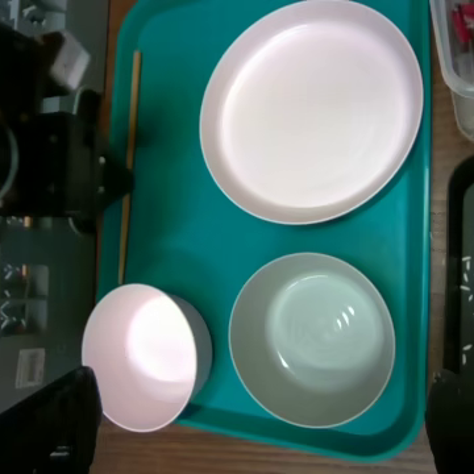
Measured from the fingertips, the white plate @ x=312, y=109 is 30.2 cm away.
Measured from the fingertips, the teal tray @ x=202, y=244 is 30.6 cm away.
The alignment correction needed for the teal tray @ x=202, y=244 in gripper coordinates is 5.6 cm left and 10.1 cm down.
